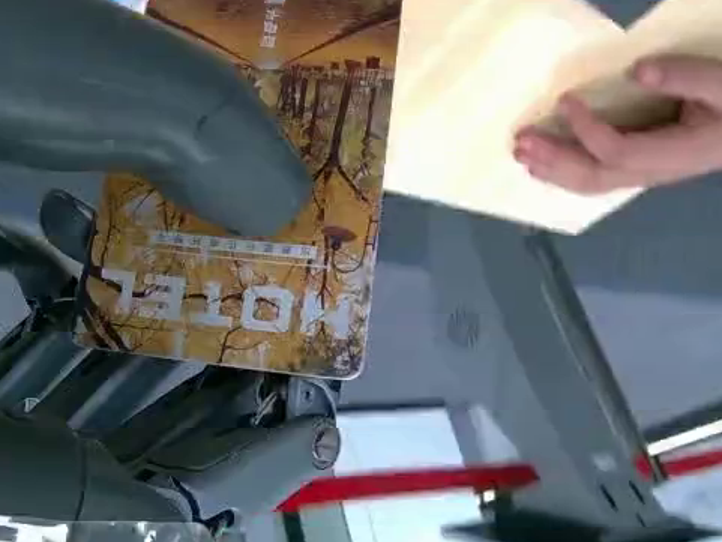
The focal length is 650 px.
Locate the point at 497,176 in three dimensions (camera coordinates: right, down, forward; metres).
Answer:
(0.095, -0.067, 0.475)

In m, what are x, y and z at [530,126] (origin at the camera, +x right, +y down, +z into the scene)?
(0.107, -0.092, 0.433)

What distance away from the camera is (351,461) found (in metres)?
3.458

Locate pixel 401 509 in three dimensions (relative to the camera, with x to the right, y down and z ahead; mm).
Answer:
(207, 1278, 3467)

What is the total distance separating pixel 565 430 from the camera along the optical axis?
1.304 m

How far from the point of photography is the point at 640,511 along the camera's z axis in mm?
1270

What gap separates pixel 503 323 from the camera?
141.2 centimetres

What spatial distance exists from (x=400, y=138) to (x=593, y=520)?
3.414 ft

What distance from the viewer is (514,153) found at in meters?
0.445

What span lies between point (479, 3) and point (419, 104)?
0.069 metres

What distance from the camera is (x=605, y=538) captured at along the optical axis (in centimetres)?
116.2

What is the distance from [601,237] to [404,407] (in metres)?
1.740

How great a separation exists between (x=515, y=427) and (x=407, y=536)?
7.576 feet

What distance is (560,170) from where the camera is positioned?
431 millimetres

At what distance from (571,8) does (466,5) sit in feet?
0.199

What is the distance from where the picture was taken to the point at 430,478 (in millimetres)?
1260

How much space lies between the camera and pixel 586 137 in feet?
1.343

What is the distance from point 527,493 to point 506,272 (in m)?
0.481
